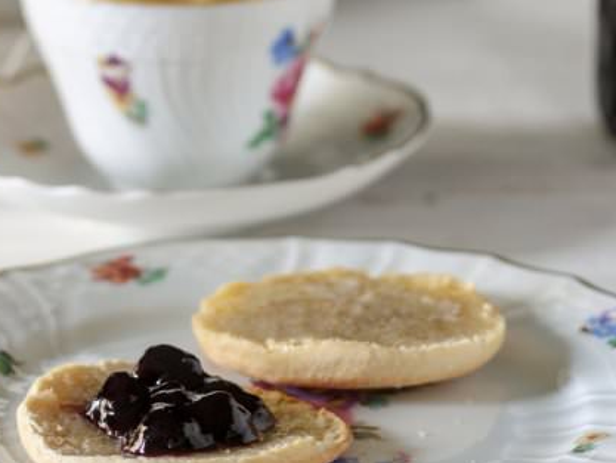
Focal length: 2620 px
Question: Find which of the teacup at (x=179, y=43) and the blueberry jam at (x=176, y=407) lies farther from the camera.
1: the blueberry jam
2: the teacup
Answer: 2

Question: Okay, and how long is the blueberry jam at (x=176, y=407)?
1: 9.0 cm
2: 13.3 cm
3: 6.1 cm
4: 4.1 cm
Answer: 4

